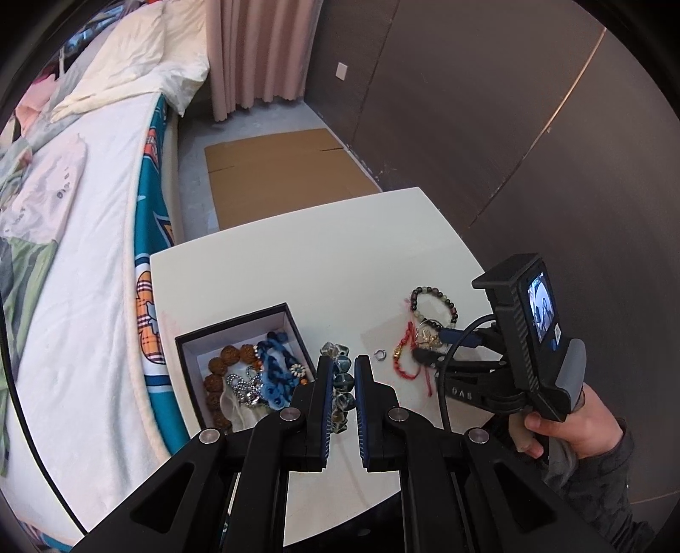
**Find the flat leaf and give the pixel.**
I'd need a view that shows the flat leaf, and this one doesn't.

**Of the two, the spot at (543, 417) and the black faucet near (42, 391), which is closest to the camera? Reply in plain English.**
The camera can't see the black faucet from here.

**How far away from the viewer does the dark wall near (510, 127) sit? No need to be exact. Reply in plain English.**
Estimated at 19 in.

**Any idea how far the spot at (131, 276) is from the spot at (238, 306)? No need to be exact. Reply in plain English.**
It comes to 6 in.

**The spot at (240, 411) closer than the white table near (319, 255)?**
Yes

**Say the depth of the black box near (237, 321). No need to be exact. Reply in plain English.**
Maybe 8 in.

